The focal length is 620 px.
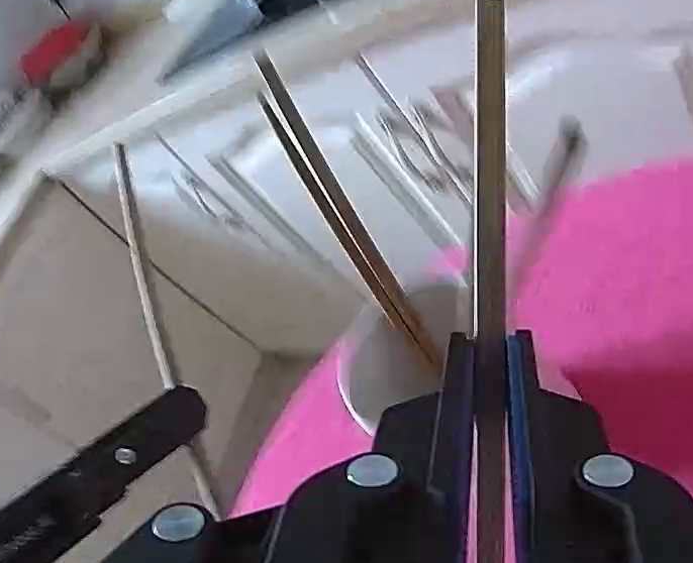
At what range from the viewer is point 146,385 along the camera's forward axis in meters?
1.314

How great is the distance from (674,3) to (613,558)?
521mm

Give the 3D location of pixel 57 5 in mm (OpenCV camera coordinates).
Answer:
(-907, -760, 1585)

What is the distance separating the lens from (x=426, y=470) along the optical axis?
0.088m

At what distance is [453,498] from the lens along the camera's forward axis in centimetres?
8.2

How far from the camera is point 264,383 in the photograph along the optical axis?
157.0 cm

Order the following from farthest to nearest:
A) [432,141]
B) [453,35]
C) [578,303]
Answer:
[432,141] > [453,35] > [578,303]

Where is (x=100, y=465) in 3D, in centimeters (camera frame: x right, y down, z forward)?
(-7.6, 5.6, 17.2)

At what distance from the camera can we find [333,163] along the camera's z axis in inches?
32.07

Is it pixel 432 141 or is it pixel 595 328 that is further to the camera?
pixel 432 141

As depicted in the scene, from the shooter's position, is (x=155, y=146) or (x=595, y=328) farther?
(x=155, y=146)

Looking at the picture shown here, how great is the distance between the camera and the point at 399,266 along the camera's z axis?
995mm

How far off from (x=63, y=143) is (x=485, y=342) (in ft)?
4.004

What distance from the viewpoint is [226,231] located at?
3.579ft

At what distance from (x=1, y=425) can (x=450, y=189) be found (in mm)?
932

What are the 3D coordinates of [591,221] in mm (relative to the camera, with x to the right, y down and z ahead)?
(157, -37, 377)

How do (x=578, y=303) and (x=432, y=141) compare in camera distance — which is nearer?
(x=578, y=303)

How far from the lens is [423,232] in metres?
0.885

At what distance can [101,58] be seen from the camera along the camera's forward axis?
151.8 centimetres

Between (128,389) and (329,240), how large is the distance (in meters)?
0.610

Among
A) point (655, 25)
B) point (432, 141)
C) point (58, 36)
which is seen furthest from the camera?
point (58, 36)

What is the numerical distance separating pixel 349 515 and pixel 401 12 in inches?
22.02

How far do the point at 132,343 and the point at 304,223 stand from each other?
0.562 m
